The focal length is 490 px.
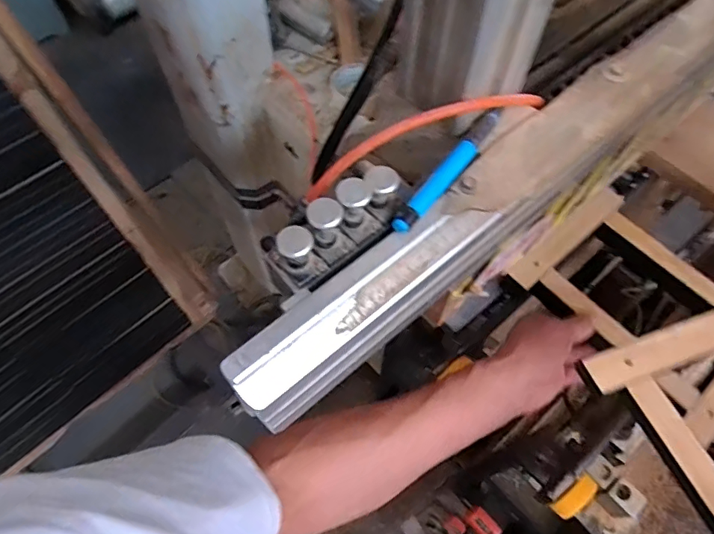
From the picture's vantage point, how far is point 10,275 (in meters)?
0.511

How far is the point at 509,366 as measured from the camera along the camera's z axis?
1.418ft

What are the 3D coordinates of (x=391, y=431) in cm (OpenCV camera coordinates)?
(2.8, 13.5, 40.0)

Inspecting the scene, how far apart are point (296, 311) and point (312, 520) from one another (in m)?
0.205

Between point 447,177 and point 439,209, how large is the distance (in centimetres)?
2.0

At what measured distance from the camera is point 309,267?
26.7 cm

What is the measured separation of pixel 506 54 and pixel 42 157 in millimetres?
414

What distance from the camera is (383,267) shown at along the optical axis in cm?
27.4

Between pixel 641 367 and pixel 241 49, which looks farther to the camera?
pixel 241 49

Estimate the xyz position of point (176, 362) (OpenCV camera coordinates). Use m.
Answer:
(-0.655, 0.347, 1.767)

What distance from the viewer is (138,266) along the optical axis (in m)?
0.646

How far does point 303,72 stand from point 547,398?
673mm

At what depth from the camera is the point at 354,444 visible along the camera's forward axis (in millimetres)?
386

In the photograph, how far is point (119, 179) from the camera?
0.532 metres

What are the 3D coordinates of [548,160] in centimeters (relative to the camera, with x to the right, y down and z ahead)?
(12.2, -6.8, 31.0)

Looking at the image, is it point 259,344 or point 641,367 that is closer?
point 259,344

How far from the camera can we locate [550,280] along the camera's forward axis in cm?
51.4

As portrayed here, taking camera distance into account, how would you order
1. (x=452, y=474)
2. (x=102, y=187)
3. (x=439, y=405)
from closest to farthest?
1. (x=439, y=405)
2. (x=102, y=187)
3. (x=452, y=474)

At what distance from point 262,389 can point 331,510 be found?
183 mm

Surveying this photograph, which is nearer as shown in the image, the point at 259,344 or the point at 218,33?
the point at 259,344

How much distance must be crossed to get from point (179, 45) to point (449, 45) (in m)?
0.632

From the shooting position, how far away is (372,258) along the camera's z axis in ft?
0.902

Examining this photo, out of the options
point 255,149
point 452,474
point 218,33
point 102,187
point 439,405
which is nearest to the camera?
point 439,405
